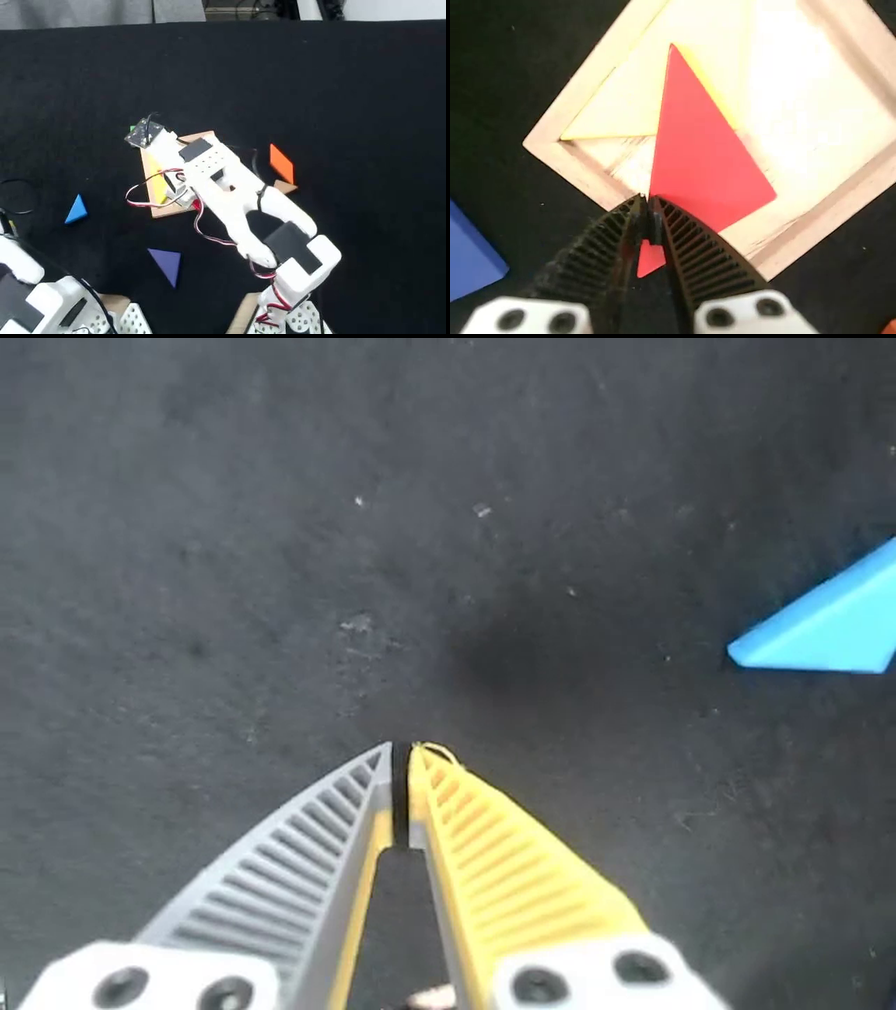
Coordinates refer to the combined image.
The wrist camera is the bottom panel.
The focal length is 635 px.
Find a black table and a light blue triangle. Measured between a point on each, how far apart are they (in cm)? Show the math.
Black table: at (282, 506), depth ≈ 12.8 cm
Light blue triangle: at (826, 618), depth ≈ 13.5 cm
Offset in the image plane ≈ 11.5 cm
Depth offset = 13.5 - 12.8 = 0.7 cm
Total distance = √(offset in the image plane² + depth offset²) = √(11.5² + 0.7²) = 11.5 cm
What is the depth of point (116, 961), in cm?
7.2
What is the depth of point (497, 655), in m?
0.144
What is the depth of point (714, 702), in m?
0.152
